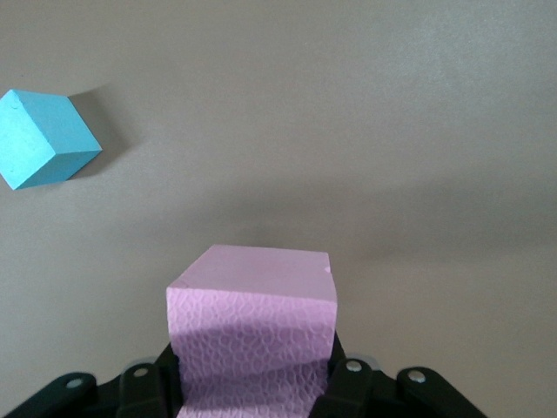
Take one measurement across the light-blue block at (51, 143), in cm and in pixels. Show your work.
Real span ≈ 7.9 cm
Opposite edges: (51, 94), (51, 183)
Apparent span = 183 − 94 = 89 px
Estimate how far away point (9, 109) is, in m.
0.269
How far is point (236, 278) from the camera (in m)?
0.130
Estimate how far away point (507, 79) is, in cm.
25.2
